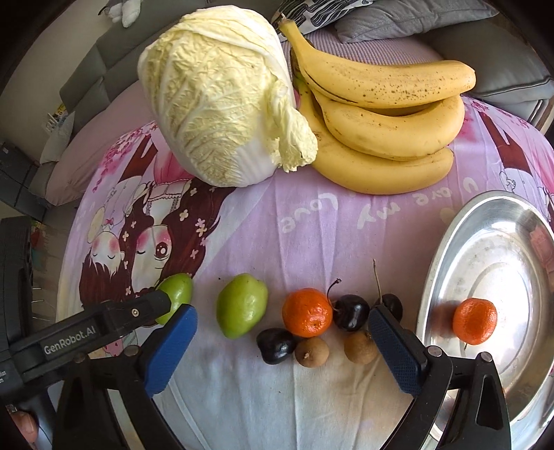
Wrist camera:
Of the dark cherries @ (351, 311) and the cabbage @ (222, 118), the lower depth value goes to the cabbage.
The camera depth at the surface at (159, 113) is 9.9 centimeters.
The small brown fruits @ (312, 352) are at a depth of 13.7 centimeters.
The vector from the bananas @ (384, 127) to the cabbage @ (222, 118) has a length of 11.5 centimeters.
The depth of the bananas @ (384, 127) is 12.9 centimeters.
In this image, the surface at (387, 212) is behind the mandarin @ (307, 311) by roughly 3.2 centimeters.
The surface at (445, 272) sits 13.3 centimeters from the camera.
